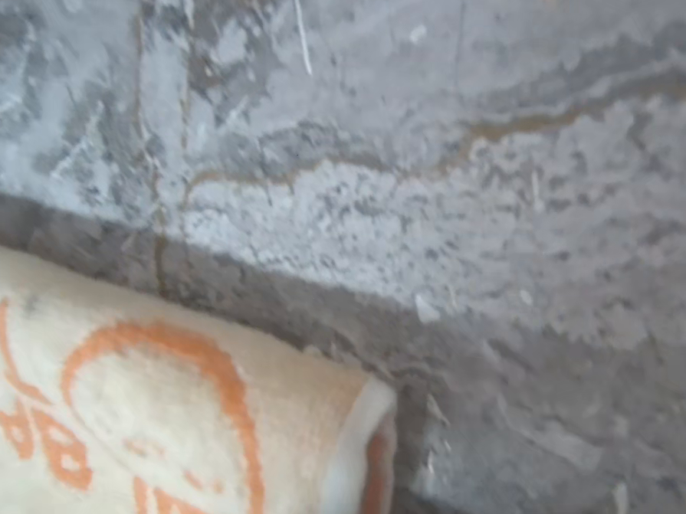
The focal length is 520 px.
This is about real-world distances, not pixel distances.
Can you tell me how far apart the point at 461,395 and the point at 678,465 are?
37 millimetres

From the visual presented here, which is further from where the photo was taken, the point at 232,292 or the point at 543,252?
the point at 232,292

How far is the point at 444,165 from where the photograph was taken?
8.7cm

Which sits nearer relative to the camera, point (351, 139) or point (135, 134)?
point (351, 139)

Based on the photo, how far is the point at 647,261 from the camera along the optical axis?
0.243ft

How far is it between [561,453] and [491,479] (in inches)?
0.55

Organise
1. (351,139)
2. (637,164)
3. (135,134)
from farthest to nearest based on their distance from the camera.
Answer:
(135,134), (351,139), (637,164)

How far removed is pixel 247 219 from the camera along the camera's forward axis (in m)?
0.11

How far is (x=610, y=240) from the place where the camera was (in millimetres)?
76

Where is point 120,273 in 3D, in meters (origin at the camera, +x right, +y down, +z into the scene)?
(-0.049, 0.004, 0.123)

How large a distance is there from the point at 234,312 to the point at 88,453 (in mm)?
48

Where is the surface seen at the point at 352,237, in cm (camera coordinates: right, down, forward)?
(0.2, -0.3, 9.6)

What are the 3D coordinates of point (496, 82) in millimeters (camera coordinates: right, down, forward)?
(25, -26, 81)

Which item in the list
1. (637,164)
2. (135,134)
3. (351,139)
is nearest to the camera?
(637,164)

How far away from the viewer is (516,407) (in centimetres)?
8.6

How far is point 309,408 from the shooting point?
0.09m

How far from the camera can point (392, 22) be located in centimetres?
8.8

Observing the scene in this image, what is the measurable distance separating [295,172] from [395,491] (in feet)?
0.20

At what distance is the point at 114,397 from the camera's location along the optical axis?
4.03 inches

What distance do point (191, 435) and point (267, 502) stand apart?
18mm

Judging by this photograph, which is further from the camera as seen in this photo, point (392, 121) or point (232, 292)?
point (232, 292)

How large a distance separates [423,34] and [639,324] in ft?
0.18

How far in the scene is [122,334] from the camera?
104 mm
